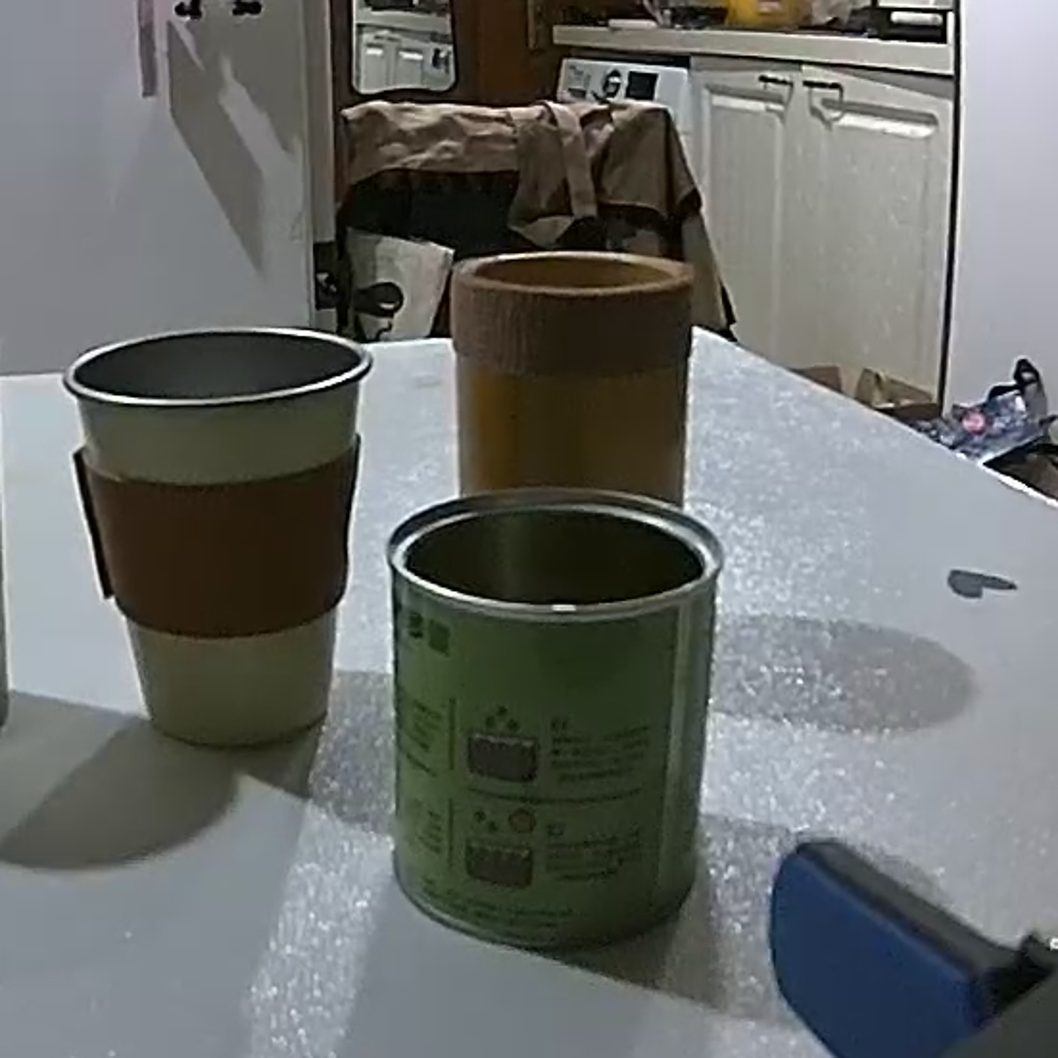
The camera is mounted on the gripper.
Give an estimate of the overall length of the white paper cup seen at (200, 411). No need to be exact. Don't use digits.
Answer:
One hundred twenty millimetres.
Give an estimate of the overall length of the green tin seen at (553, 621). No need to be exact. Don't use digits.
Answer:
One hundred eight millimetres.
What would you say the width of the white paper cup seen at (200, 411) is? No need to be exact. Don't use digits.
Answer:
Sixty-six millimetres.
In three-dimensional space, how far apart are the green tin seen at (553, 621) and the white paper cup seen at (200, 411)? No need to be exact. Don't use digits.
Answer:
One hundred nineteen millimetres.
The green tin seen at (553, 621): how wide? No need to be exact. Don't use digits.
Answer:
Sixty-seven millimetres.
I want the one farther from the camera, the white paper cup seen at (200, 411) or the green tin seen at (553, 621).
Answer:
The white paper cup.
